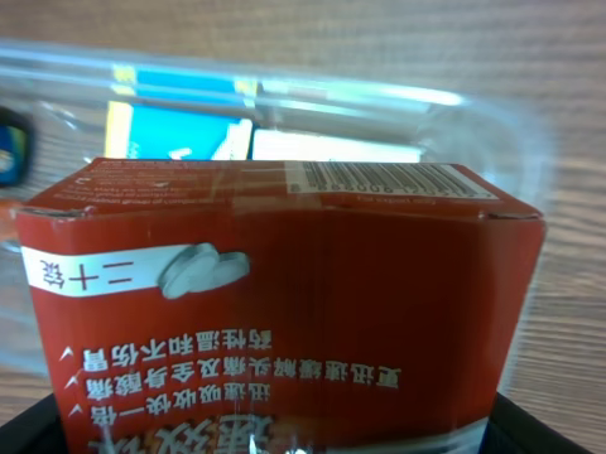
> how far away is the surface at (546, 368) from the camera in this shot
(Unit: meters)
0.242
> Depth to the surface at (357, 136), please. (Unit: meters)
0.239
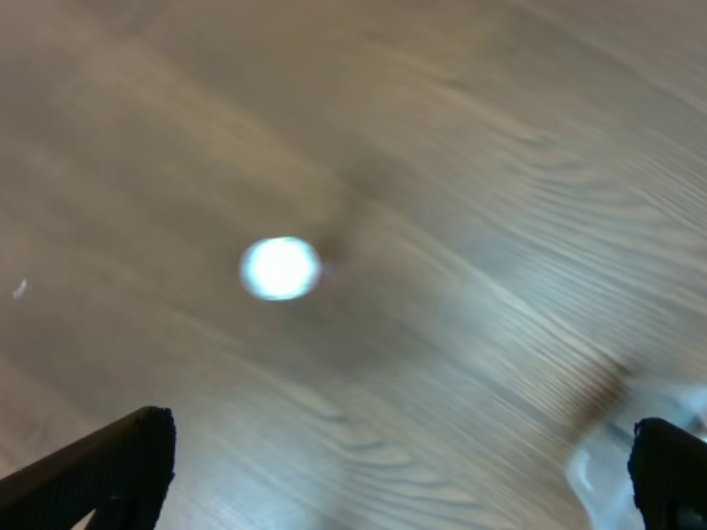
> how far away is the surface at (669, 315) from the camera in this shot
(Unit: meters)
0.367
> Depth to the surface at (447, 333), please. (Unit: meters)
0.387
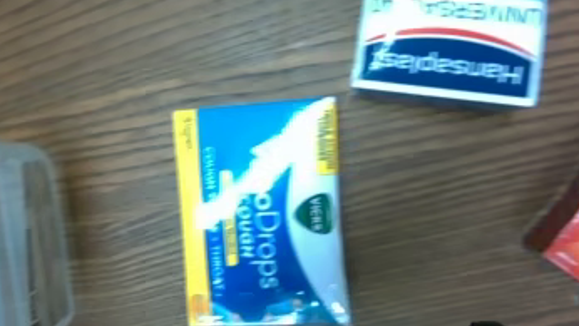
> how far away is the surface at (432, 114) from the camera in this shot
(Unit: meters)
0.298
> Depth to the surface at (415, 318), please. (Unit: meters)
0.302
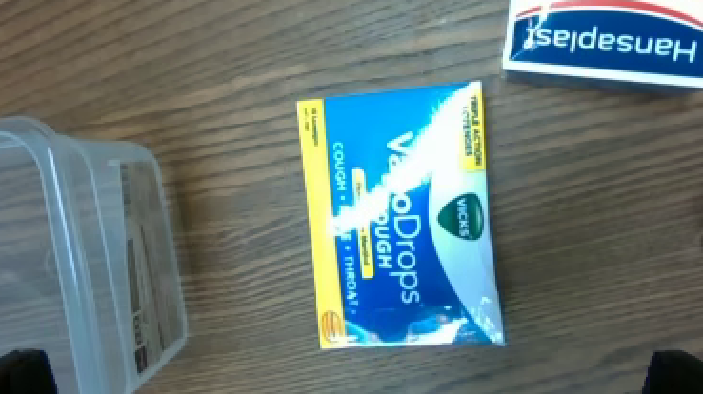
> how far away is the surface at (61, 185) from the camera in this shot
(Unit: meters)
0.218
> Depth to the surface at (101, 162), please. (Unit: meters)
0.248
